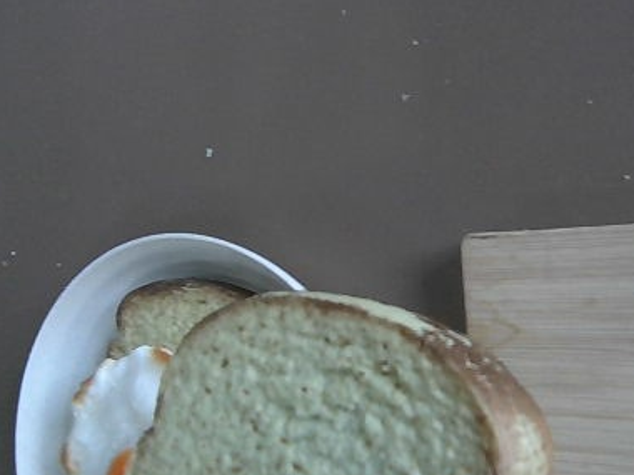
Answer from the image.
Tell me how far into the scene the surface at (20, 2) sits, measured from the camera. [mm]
453
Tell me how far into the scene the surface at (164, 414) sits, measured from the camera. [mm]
190
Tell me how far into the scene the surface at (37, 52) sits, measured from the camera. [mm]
444
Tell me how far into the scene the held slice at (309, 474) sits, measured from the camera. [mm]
159
